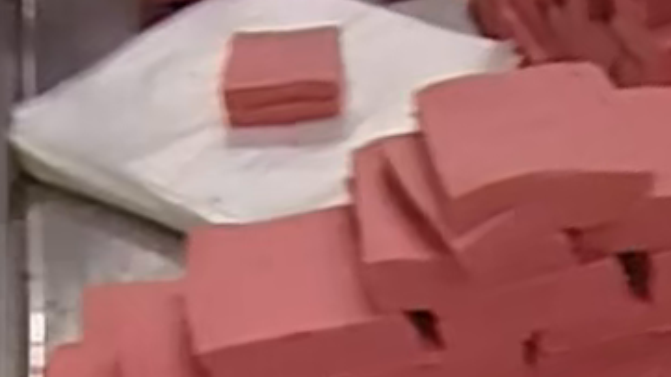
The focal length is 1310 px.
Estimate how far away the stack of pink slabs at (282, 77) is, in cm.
100.9
